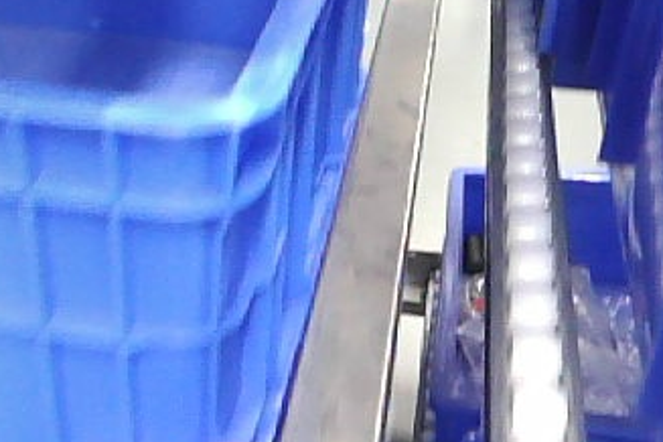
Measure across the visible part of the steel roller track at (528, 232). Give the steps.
True size ≈ 4.1 cm
Endpoints: (486, 237), (565, 229)
Size in the image = √((565 − 486)² + (237 − 229)²) = 79 px
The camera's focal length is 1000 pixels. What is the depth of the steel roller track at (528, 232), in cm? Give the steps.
Depth = focal length × true size ÷ size in the image = 1000 × 4.1 ÷ 79 = 51.9 cm
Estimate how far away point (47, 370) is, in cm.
33.2
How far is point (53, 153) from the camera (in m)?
0.28
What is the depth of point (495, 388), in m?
0.44
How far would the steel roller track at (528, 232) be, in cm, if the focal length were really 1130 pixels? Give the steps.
Depth = focal length × true size ÷ size in the image = 1130 × 4.1 ÷ 79 = 58.6 cm
